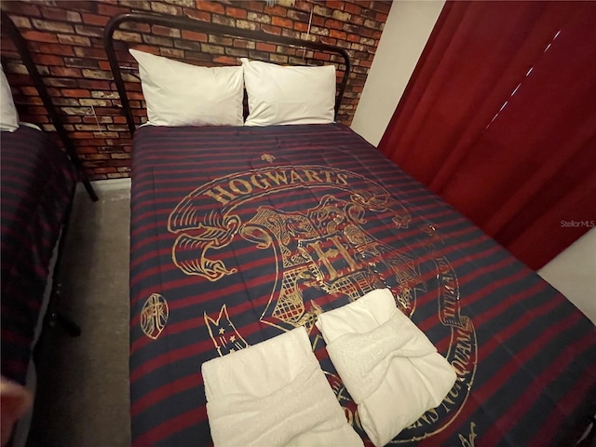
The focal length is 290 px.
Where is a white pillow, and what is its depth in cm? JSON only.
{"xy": [190, 92], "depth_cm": 169.4}
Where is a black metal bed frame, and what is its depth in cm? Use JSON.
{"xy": [209, 31], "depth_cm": 174.0}
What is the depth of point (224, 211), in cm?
133.9
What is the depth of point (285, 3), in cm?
187.9
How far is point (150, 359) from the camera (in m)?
0.893
